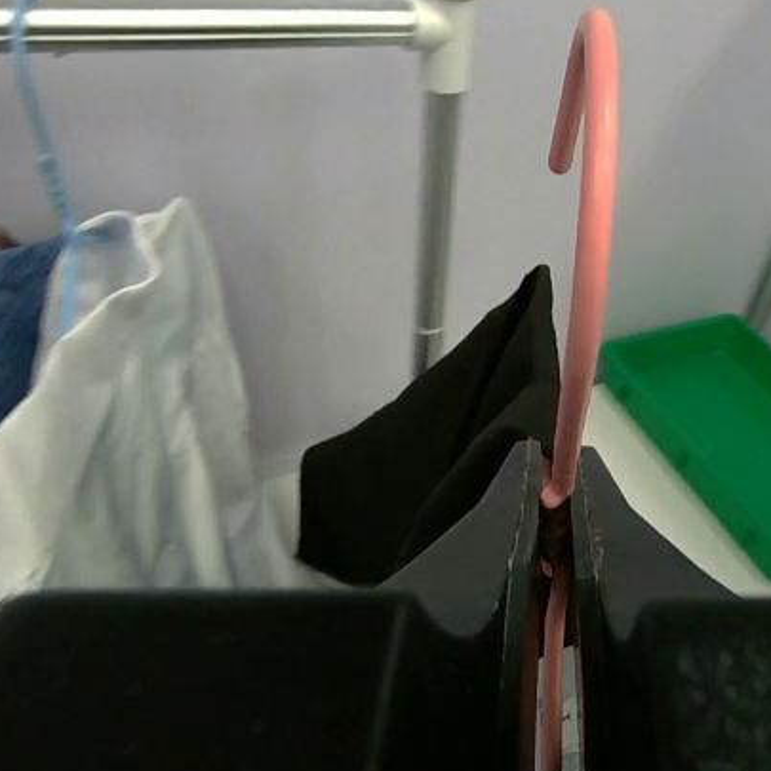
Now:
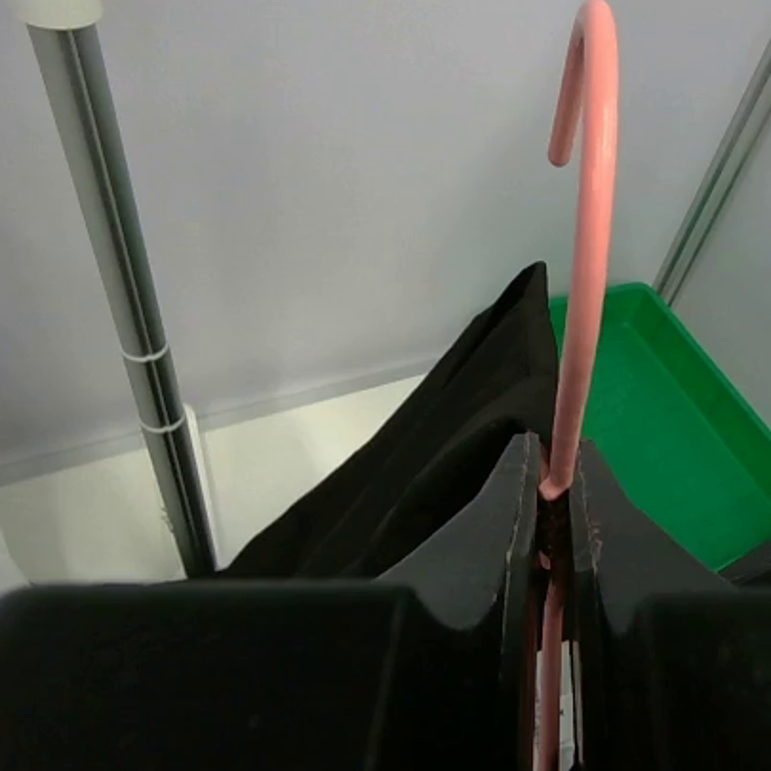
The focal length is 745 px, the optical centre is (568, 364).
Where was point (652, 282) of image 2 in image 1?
[741, 312]
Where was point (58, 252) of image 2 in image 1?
[308, 286]
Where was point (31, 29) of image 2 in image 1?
[434, 95]
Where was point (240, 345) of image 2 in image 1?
hidden
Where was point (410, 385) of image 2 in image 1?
hidden
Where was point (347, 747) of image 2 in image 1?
on the gripper
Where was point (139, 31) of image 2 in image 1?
[389, 114]
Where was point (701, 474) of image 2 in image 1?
out of view
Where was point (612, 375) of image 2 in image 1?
[714, 394]
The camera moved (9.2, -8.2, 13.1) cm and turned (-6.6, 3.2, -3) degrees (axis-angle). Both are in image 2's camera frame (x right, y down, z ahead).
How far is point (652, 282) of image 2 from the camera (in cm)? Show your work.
Same point in image 1: (741, 312)
Lens distortion: small
With the camera's turn undone = (741, 312) rotated by (6.6, -3.2, 3) degrees = (704, 234)
Disparity in x = 704 − 652 = 52 px
Pixels from centre = 704 − 568 = 136 px
Depth = (focal length × move right − pixels from centre × move ahead) / disparity = (745 × 9.2 − 136 × 13.1) / 52 = (6854 − 1781.6) / 52 = 5072.4 / 52 = 97.5 cm
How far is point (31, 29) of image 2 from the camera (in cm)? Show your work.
Same point in image 1: (434, 95)
Lens distortion: too large to triangulate
Estimated depth ≈ 24.2 cm
